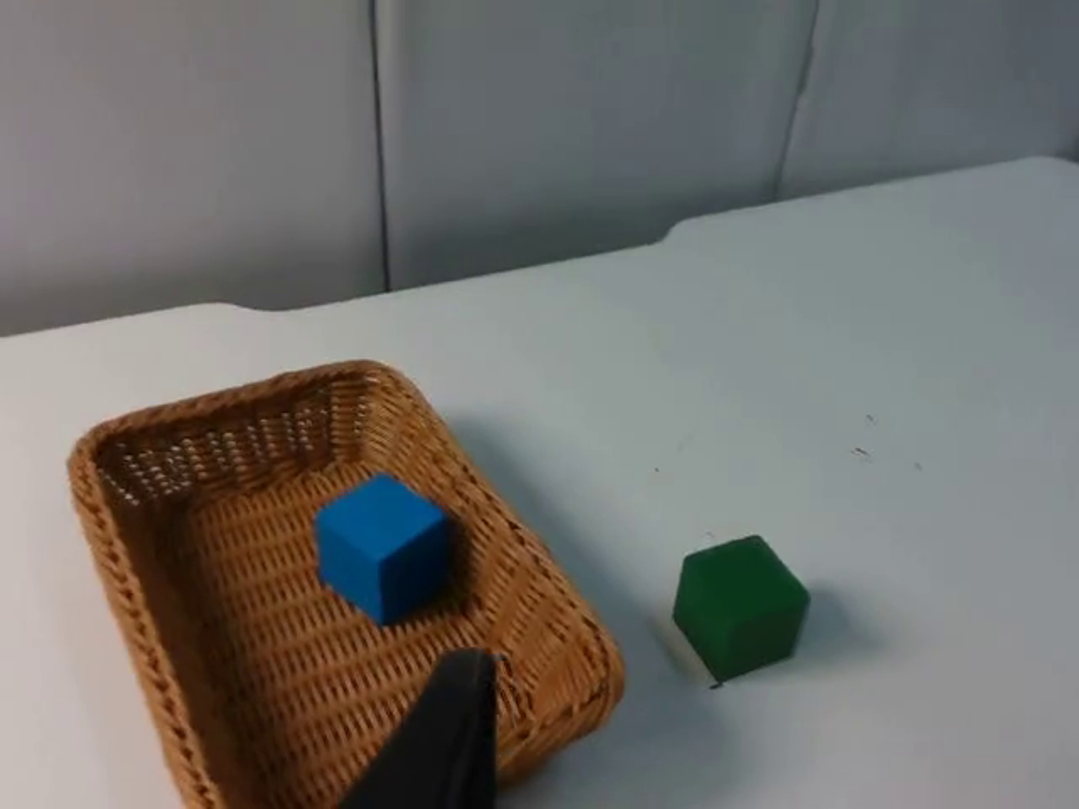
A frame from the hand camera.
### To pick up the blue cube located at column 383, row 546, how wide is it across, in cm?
8.0cm

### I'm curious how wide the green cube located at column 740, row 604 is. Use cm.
7.4cm

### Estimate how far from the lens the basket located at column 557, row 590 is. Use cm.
51.0cm

